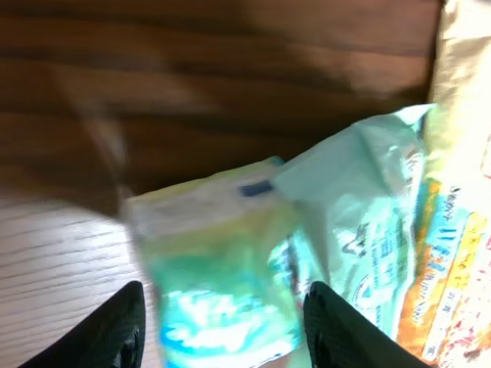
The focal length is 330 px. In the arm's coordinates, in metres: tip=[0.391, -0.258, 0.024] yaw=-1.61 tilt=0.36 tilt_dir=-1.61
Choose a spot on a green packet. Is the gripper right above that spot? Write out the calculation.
Green packet: at (221, 238)
Where the gripper would land: (218, 301)
Gap right in the image ≈ 0.001 m
Gap up in the image ≈ 0.021 m
Image right, in the arm's axes = (cos(yaw), sin(yaw)) = (cos(-1.61), sin(-1.61)) = (-0.039, -0.999)
Image up, in the arm's axes = (-sin(yaw), cos(yaw)) = (0.999, -0.039)
Move = gap right × image right + gap up × image up = 0.001 × (-0.039, -0.999) + 0.021 × (0.999, -0.039) = (0.021, -0.002) m
Goal = tip + move = (0.391, -0.258) + (0.021, -0.002) = (0.412, -0.260) m
Distance to move = √(0.021² + (-0.002)²) = 0.021 m
Lined up (within 0.02 m)? 0.021 ≥ 0.02, so no
